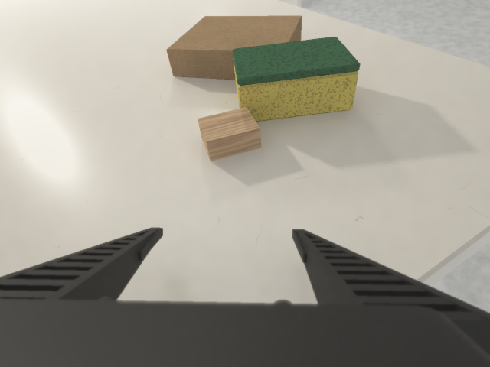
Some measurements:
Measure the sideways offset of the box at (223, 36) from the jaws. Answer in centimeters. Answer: 1.6 cm to the left or so.
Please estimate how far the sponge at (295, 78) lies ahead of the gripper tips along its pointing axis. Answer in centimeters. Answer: About 9.3 cm, forward only.
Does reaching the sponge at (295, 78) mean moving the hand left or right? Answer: Going by the photo, right.
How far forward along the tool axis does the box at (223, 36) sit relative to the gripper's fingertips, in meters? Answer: The box at (223, 36): 0.196 m.
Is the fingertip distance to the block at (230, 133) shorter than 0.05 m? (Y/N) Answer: N
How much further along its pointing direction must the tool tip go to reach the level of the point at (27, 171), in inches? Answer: The point at (27, 171): 3.2 in.
